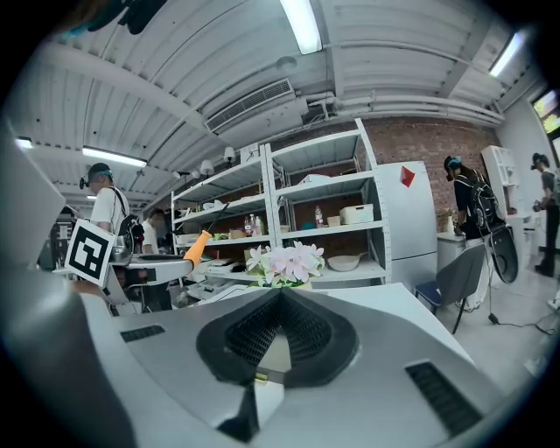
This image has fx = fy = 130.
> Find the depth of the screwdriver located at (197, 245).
0.7 ft.
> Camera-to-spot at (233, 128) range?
5.1 ft.
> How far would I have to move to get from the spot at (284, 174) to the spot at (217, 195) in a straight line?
4.4 ft.
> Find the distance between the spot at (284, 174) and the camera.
5.9 ft.
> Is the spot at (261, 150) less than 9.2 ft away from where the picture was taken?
Yes.
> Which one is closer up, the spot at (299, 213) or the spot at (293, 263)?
The spot at (293, 263).
